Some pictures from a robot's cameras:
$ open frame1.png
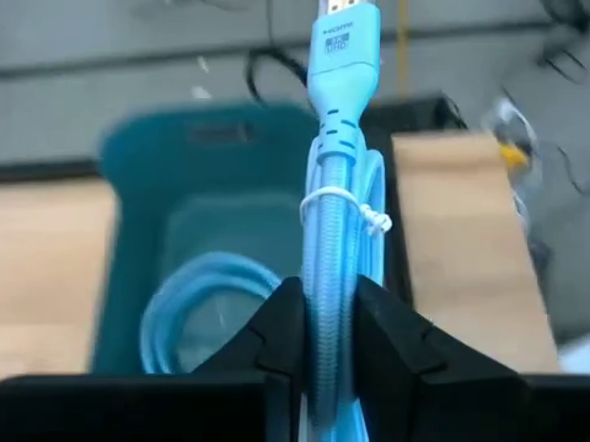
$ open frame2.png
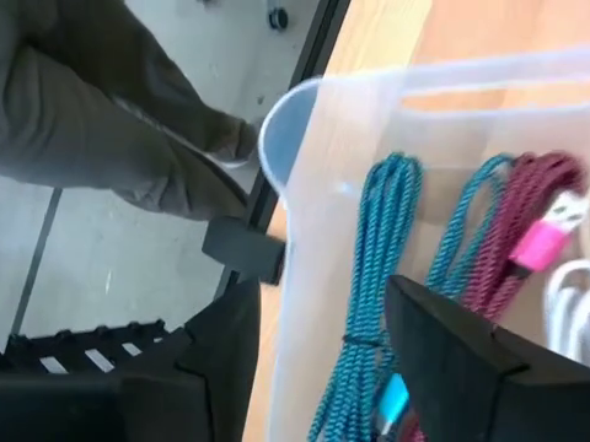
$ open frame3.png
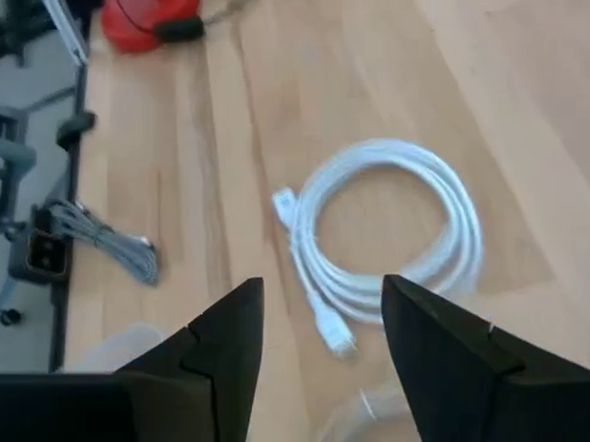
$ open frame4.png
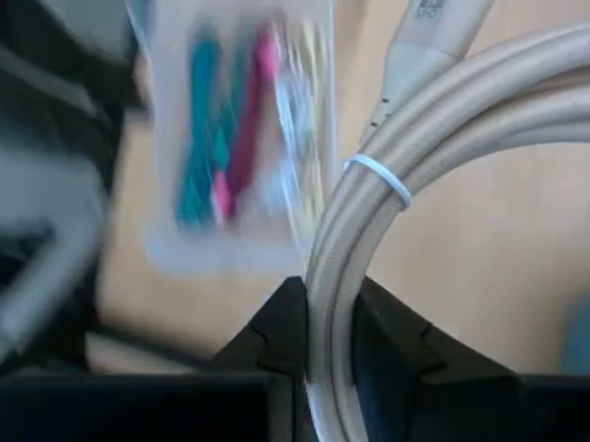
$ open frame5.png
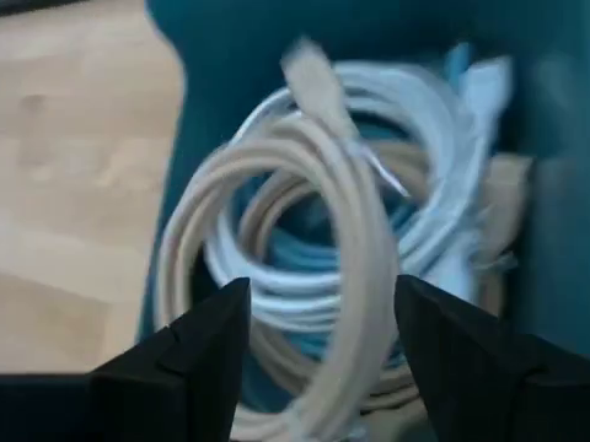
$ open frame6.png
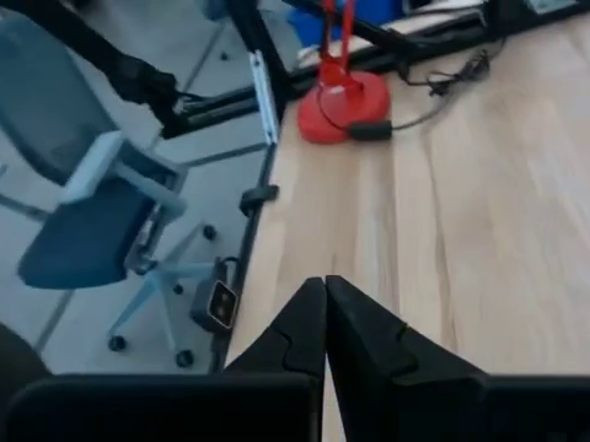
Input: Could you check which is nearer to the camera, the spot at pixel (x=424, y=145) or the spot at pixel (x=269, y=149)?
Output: The spot at pixel (x=424, y=145)
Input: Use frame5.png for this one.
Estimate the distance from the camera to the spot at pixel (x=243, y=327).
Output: 0.3 feet
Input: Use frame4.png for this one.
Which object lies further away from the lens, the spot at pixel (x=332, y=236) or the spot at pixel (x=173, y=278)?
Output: The spot at pixel (x=173, y=278)
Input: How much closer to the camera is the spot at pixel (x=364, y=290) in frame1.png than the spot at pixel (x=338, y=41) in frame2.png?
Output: 0.4 feet
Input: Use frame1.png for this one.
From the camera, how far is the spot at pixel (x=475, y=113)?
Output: 4.7 feet
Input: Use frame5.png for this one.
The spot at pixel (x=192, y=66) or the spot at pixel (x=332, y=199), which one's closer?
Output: The spot at pixel (x=332, y=199)
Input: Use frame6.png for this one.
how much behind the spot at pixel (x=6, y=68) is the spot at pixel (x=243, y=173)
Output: 3.0 feet
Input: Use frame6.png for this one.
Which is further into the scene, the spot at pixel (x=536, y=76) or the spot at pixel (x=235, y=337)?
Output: The spot at pixel (x=536, y=76)
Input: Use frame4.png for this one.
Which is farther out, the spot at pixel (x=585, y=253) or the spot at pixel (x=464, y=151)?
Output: The spot at pixel (x=585, y=253)
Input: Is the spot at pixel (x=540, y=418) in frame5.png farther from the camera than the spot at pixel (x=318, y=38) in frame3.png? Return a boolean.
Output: False
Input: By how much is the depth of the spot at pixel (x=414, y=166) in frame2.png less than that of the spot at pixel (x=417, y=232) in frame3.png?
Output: 0.5 feet
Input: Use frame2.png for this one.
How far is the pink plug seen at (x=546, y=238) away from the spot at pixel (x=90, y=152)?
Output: 2.0 feet
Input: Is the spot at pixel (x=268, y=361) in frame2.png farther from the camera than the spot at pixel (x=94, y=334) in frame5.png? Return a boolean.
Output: False
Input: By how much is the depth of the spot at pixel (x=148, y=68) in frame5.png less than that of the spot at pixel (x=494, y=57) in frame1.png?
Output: 3.9 feet
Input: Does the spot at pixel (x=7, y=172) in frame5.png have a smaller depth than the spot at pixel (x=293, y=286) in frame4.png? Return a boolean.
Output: False
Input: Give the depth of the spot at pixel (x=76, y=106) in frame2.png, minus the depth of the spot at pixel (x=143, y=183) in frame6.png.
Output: -2.2 feet
